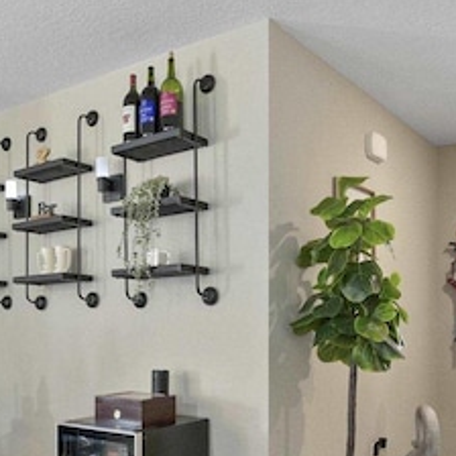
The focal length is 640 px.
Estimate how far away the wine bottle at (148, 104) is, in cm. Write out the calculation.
Edge pixels: (150, 65), (148, 134)
Real span: about 32.5 cm
Span in the image = sqrt((150 - 148)^2 + (134 - 65)^2) = 69 px
Distance from the camera = focal length * real span / span in the image = 640 * 32.5 / 69 = 301.4 cm
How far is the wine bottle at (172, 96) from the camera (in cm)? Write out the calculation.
Edge pixels: (171, 52), (171, 129)
Real span: about 35.5 cm
Span in the image = 129 - 52 = 77 px
Distance from the camera = focal length * real span / span in the image = 640 * 35.5 / 77 = 295.1 cm
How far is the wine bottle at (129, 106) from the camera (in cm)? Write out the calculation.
Edge pixels: (131, 73), (129, 139)
Real span: about 31.6 cm
Span in the image = sqrt((131 - 129)^2 + (139 - 73)^2) = 66 px
Distance from the camera = focal length * real span / span in the image = 640 * 31.6 / 66 = 306.4 cm
